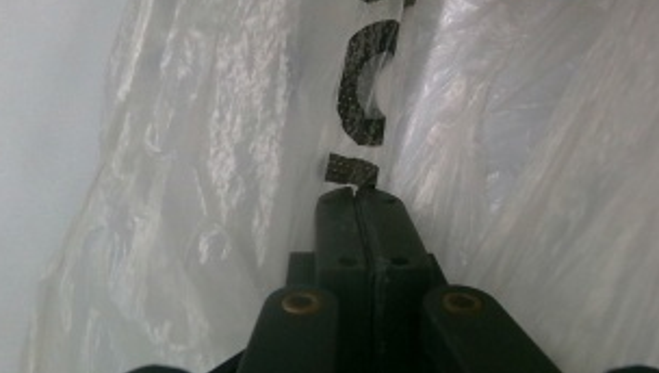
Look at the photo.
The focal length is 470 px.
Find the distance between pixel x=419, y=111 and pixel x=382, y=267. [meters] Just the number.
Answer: 0.060
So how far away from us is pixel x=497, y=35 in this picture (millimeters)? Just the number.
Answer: 126
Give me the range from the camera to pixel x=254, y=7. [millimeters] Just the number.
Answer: 129
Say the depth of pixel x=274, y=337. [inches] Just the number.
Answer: 2.5
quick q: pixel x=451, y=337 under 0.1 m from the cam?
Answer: Yes.
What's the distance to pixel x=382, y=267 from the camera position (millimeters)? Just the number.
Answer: 79
